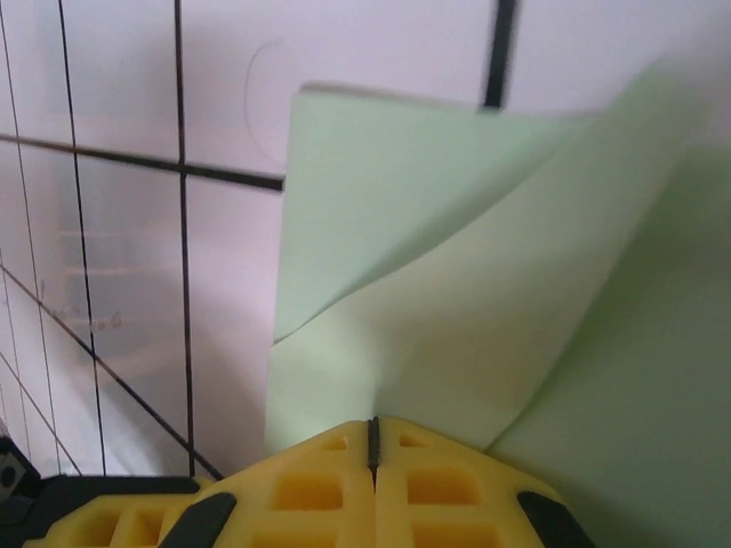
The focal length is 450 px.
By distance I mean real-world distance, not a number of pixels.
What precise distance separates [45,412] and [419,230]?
0.368 metres

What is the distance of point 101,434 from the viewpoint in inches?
9.49

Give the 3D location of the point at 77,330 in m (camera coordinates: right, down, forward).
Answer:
(-0.155, 0.028, 0.241)

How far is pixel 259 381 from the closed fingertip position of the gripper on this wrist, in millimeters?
45

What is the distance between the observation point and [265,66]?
4.06 inches

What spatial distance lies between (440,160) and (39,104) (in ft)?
0.786

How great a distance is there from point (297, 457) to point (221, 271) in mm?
71

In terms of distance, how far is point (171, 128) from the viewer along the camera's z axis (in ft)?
0.450

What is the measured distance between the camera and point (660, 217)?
0.186ft

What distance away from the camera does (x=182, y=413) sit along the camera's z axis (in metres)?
0.164

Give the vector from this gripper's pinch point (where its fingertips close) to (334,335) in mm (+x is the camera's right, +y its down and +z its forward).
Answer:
(-9, -22, 9)

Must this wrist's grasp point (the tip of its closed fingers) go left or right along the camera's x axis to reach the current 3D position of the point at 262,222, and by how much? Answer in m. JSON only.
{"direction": "left", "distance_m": 0.028}

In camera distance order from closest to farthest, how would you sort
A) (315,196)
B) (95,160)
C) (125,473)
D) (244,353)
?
(315,196), (244,353), (95,160), (125,473)

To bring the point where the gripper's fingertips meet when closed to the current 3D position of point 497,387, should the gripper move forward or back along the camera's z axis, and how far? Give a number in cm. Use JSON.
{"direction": "back", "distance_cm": 1.7}

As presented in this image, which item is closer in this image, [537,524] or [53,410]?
[537,524]

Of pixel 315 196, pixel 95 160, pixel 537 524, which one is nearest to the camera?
pixel 537 524

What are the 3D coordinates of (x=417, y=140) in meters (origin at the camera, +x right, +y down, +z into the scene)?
(0.009, -0.024, 0.079)

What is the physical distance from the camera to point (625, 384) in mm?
62

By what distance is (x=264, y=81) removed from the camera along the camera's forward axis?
0.104 m

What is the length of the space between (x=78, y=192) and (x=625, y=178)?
8.75 inches

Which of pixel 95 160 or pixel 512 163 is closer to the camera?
pixel 512 163

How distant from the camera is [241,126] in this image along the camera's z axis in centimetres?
11.3

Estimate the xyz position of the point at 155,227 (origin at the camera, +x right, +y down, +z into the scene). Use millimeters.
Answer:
(-72, -18, 155)

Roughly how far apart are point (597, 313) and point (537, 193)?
0.063 ft

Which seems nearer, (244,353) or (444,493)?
(444,493)

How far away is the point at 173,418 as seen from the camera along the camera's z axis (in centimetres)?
17.1

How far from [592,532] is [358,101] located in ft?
0.275
